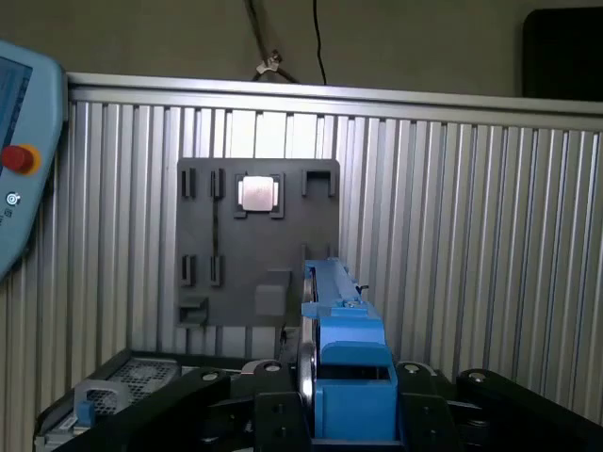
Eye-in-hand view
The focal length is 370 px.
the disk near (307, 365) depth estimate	4.2 inches
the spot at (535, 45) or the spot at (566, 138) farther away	The spot at (535, 45)
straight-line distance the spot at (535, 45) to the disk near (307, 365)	58.3 inches
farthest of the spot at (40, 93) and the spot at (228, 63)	The spot at (228, 63)
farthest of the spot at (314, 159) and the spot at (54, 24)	The spot at (54, 24)
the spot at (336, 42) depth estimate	49.5 inches
